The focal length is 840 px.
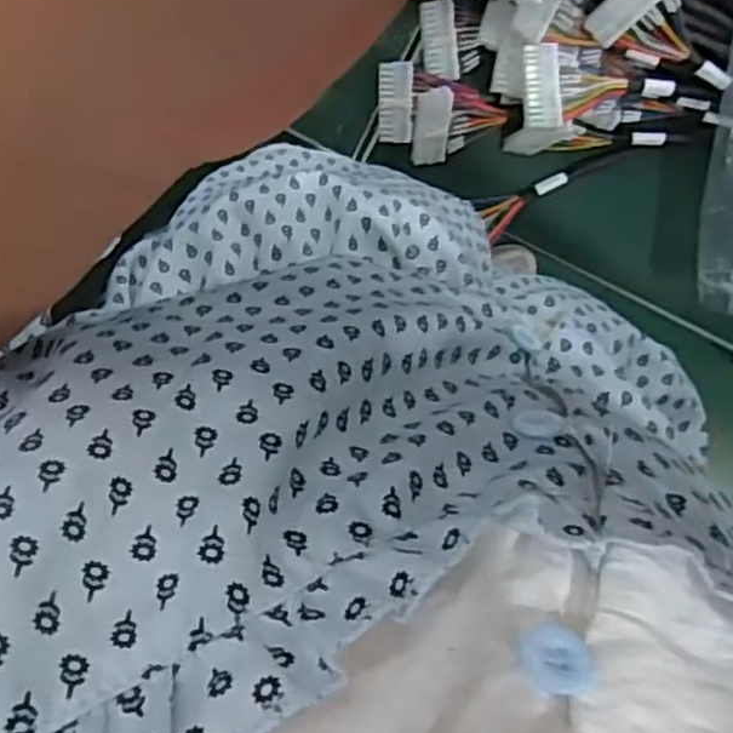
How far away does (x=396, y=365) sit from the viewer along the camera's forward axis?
0.723 feet

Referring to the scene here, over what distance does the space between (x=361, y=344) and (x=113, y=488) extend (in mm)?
76

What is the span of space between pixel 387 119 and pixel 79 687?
18.47 inches

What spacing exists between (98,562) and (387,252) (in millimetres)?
219

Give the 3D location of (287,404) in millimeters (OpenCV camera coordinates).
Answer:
(-17, 8, 179)

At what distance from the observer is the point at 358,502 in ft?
0.554

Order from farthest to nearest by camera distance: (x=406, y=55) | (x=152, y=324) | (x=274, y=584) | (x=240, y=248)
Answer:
1. (x=406, y=55)
2. (x=240, y=248)
3. (x=152, y=324)
4. (x=274, y=584)

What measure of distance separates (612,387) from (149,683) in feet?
0.669

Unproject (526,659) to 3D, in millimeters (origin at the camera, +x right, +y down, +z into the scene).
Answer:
(28, 52, 159)

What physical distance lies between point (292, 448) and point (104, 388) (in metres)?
0.041

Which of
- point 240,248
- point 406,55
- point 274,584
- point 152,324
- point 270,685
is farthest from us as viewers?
point 406,55

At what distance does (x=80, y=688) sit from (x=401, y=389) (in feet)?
0.366

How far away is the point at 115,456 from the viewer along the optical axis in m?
0.159

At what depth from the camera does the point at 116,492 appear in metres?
0.156

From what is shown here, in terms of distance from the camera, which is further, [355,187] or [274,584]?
[355,187]

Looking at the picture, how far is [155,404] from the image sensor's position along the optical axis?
0.170 metres

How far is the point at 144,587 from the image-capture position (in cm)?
14.8

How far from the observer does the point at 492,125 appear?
0.550m

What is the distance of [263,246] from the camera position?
345 millimetres

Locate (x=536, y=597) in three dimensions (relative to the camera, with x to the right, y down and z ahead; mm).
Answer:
(32, 44, 168)

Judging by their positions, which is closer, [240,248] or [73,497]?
[73,497]

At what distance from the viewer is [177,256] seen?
34.9cm
